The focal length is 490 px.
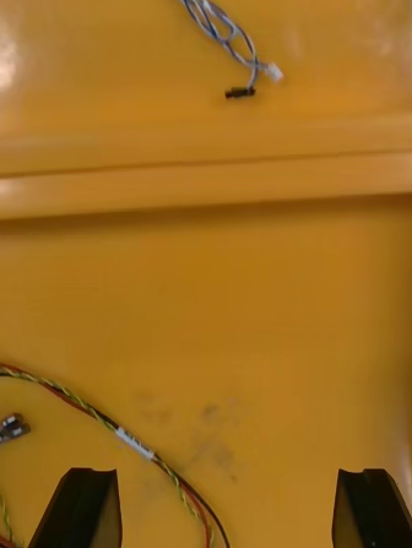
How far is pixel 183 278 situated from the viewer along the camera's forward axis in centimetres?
25.2

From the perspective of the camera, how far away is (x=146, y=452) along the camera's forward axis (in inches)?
10.59

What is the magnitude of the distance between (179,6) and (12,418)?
0.225m

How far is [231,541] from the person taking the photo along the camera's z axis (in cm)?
28.2

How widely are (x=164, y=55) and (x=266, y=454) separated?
8.51 inches

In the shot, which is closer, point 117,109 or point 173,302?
point 117,109

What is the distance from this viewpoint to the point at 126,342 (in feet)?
0.848

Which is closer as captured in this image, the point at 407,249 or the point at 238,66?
the point at 238,66

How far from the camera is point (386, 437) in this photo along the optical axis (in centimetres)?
27.0

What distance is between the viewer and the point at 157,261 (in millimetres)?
250

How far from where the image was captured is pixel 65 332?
25.7 cm

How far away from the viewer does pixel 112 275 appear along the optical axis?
25.1 cm

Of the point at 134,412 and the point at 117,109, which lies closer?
the point at 117,109

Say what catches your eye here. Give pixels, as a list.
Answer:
- looped cable (131, 445)

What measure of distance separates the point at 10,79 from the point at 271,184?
14.3 cm

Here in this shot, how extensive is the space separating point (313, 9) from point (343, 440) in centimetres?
22.7

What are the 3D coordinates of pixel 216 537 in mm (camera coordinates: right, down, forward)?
(6, 149, 280)

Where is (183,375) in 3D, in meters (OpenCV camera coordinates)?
(-0.012, 0.054, 0.262)
